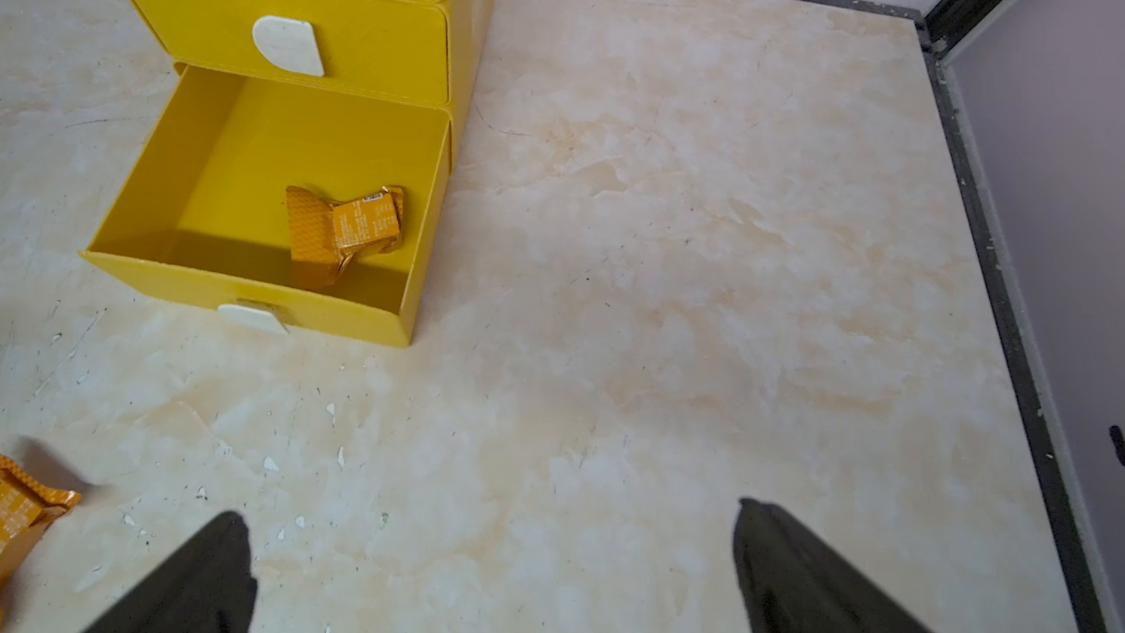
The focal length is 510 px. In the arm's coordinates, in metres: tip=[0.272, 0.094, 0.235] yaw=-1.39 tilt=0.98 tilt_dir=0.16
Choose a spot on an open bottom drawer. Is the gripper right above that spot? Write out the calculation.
Open bottom drawer: at (260, 155)
Spot straight below the gripper: (485, 548)
Gap right in the image ≈ -0.178 m
Gap up in the image ≈ 0.245 m
Image right, in the arm's axes = (cos(yaw), sin(yaw)) = (cos(-1.39), sin(-1.39)) = (0.180, -0.984)
Image up, in the arm's axes = (-sin(yaw), cos(yaw)) = (0.984, 0.180)
Move = gap right · image right + gap up · image up = -0.178 · (0.180, -0.984) + 0.245 · (0.984, 0.180) = (0.209, 0.219) m
Target = tip + move = (0.272, 0.094) + (0.209, 0.219) = (0.481, 0.313) m
Distance to move = √(0.209² + 0.219²) = 0.303 m
Lined up (within 0.02 m)? 0.303 ≥ 0.02, so no
